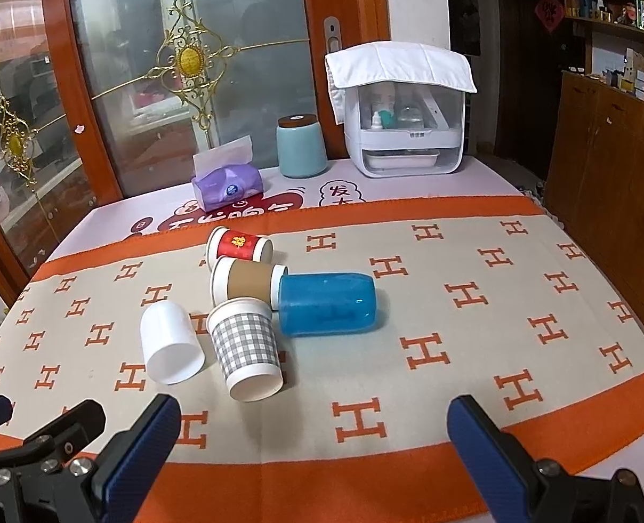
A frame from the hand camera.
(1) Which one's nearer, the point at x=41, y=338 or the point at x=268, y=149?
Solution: The point at x=41, y=338.
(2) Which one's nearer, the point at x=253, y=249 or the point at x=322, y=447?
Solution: The point at x=322, y=447.
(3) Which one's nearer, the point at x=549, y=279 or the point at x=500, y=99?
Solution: The point at x=549, y=279.
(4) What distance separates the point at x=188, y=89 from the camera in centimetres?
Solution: 69.5 cm.
